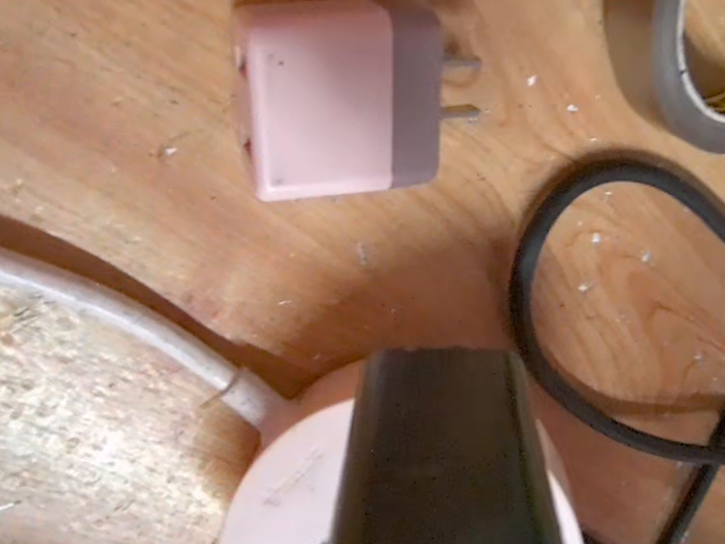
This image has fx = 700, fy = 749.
> How wide is the pink charger, for grasping purposes? (in metres) Just the number.
0.047
> What depth does the camera see the pink charger at? (in metres) Just the number.
0.157
